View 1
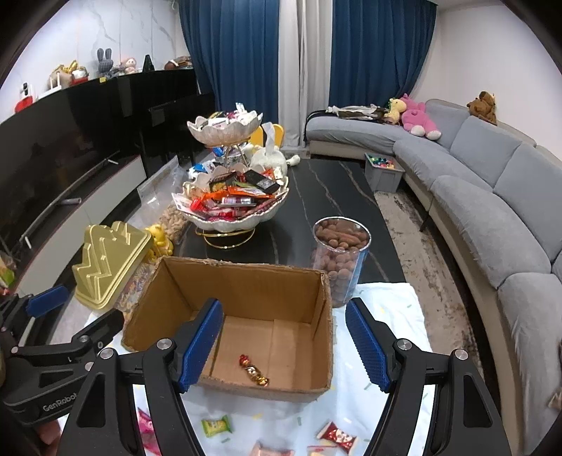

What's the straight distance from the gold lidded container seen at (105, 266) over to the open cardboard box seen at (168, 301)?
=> About 15.0 centimetres.
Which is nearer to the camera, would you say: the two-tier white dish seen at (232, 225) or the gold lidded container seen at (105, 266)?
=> Looks like the gold lidded container.
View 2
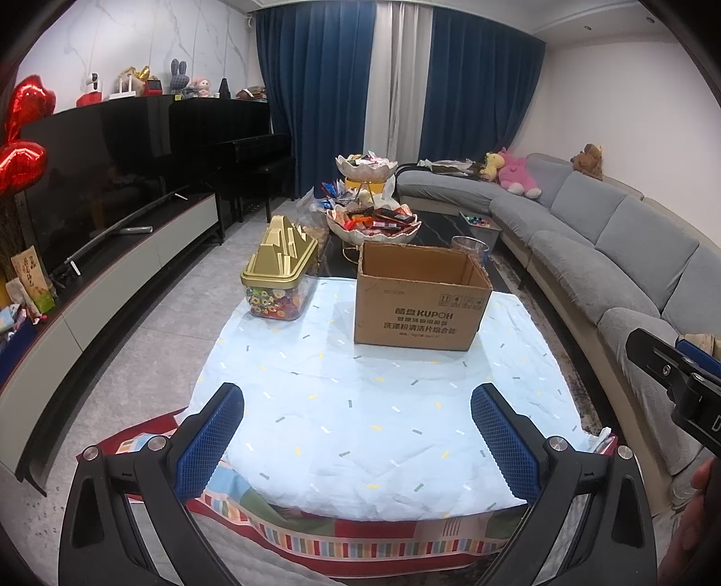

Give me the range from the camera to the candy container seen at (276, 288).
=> It's about 52.2 centimetres away.
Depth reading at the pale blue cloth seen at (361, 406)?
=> That's 41.5 centimetres.
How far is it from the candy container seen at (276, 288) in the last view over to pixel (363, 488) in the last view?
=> I'd say 38.4 centimetres.
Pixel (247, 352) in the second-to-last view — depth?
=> 31.5 centimetres, roughly.
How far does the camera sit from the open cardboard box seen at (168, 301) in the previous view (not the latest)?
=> Somewhere near 29.0 centimetres.
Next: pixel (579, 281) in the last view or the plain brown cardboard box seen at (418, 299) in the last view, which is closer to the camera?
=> Going with the plain brown cardboard box seen at (418, 299) in the last view.
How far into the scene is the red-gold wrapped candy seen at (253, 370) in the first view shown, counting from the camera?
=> 28.6 centimetres.
